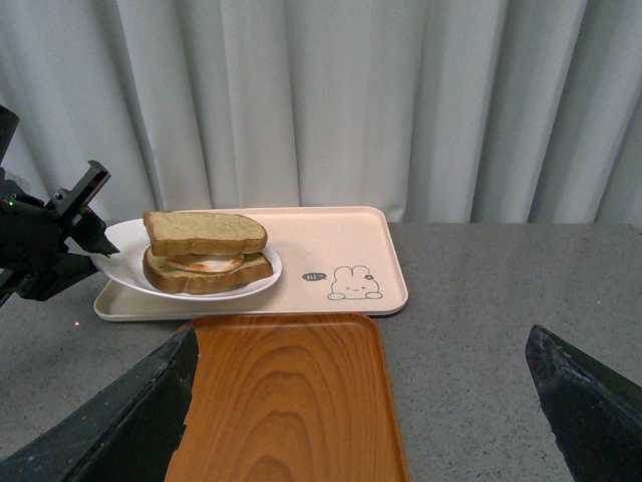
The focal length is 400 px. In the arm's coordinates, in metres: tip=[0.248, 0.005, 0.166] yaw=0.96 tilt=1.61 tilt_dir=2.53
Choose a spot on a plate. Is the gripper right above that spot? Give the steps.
Plate: pixel (123, 266)
Where the gripper would land: below the picture
Gap right in the picture ≈ -0.241 m
Gap up in the picture ≈ 0.312 m
Picture right, in the arm's axes = (cos(yaw), sin(yaw)) = (cos(0.96), sin(0.96)) = (0.574, 0.819)
Picture up, in the arm's axes = (-sin(yaw), cos(yaw)) = (-0.819, 0.574)
Move = gap right × picture right + gap up × picture up = -0.241 × (0.574, 0.819) + 0.312 × (-0.819, 0.574) = (-0.394, -0.018) m
New position = tip + move = (0.248, 0.005) + (-0.394, -0.018) = (-0.146, -0.013) m
Length of the move = √((-0.394)² + (-0.018)²) = 0.394 m
Lined up (within 0.02 m)? 0.394 ≥ 0.02, so no
